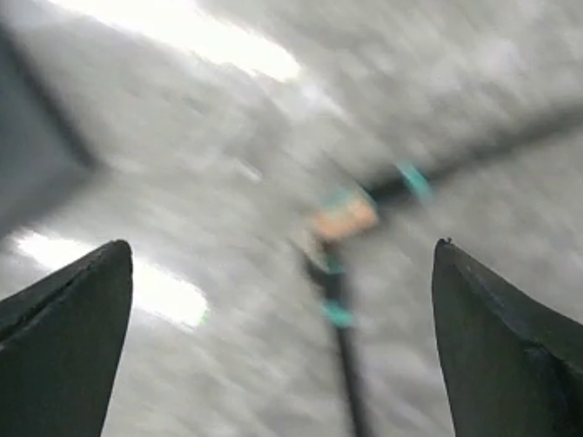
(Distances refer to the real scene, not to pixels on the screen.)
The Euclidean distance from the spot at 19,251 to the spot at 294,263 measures 4.3 in.
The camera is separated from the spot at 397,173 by 9.9 in.
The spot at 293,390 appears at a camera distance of 10.3 in.
